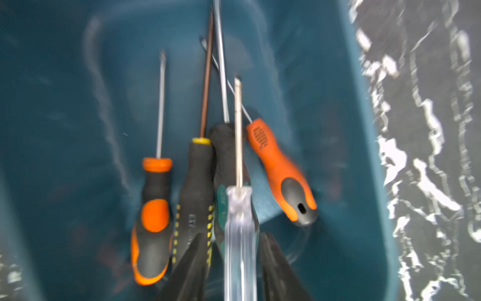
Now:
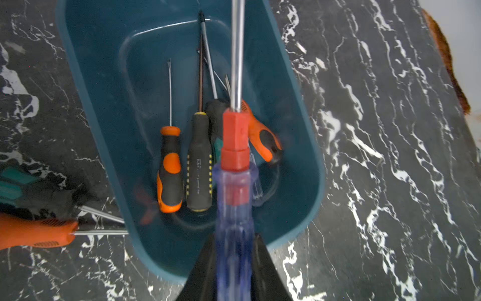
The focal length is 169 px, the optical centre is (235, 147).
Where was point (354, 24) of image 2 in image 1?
[452, 4]
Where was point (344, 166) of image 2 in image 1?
[402, 219]
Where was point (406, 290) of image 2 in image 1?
out of view
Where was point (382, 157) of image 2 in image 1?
[459, 209]
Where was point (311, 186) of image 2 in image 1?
[367, 285]
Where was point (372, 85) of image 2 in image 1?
[464, 103]
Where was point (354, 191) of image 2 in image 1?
[410, 254]
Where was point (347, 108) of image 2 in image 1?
[420, 136]
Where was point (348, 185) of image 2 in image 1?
[404, 245]
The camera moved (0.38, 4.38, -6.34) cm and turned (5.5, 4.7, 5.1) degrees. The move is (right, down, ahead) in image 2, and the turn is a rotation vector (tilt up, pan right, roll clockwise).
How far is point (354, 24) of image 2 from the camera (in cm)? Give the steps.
In image 1: (452, 4)
Lens distortion: small, but non-square pixels can throw off triangulation
Depth by eye: about 25.5 cm
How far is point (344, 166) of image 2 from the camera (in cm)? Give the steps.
In image 1: (402, 219)
Lens distortion: small
Corrected for the turn = (402, 219) rotated by (-5.5, -4.7, -5.1) degrees = (389, 218)
Shift in y = 218 - 166 = 52 px
Pixels from centre = 218 - 147 = 71 px
Depth = (focal length * move down - pixels from centre * move ahead) / shift = (169 * 4.38 - 71 * (-6.34)) / 52 = (740.22 - (-450.14)) / 52 = 1190.36 / 52 = 22.9 cm
